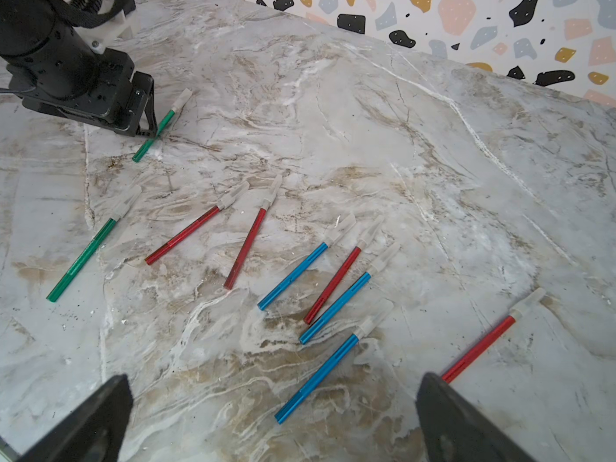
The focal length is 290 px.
### remaining gripper advance to the blue knives seen at column 315, row 379? [m]
0.106 meters

### How far must the arm move sideways so the gripper is aligned with the blue knives seen at column 315, row 379? [m]
Right: 0.032 meters

